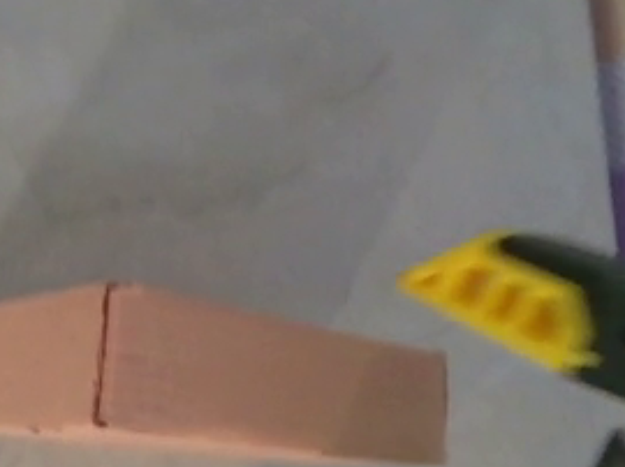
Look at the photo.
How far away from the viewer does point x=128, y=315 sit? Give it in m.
Around 0.241 m
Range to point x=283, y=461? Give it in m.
Around 0.414 m
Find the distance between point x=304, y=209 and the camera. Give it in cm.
Around 45.4 cm
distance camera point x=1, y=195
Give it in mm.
Around 334 mm
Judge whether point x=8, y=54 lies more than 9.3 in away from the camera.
Yes
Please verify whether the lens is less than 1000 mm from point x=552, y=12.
Yes
